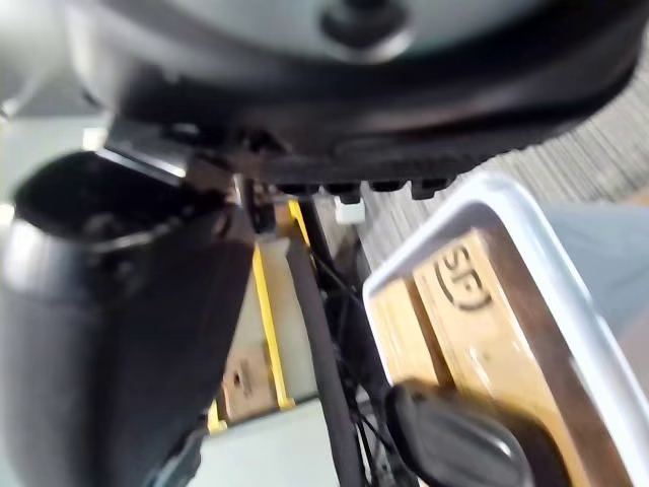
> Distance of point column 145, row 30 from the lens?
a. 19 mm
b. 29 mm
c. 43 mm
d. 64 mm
c. 43 mm
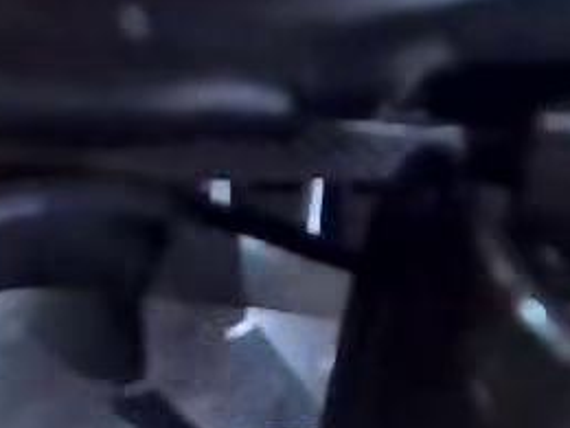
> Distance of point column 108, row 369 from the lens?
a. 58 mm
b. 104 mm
b. 104 mm
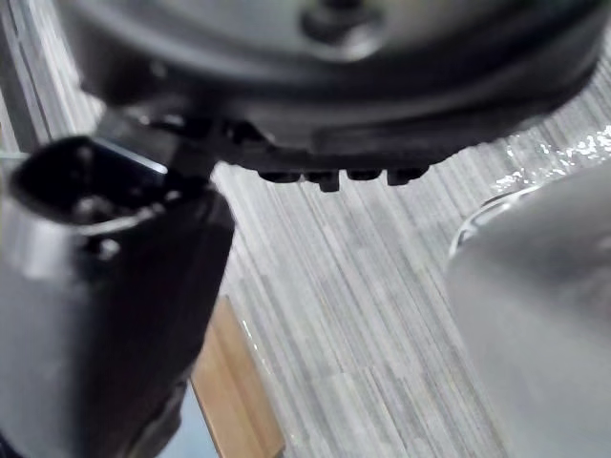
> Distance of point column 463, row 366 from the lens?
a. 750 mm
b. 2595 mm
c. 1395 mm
a. 750 mm
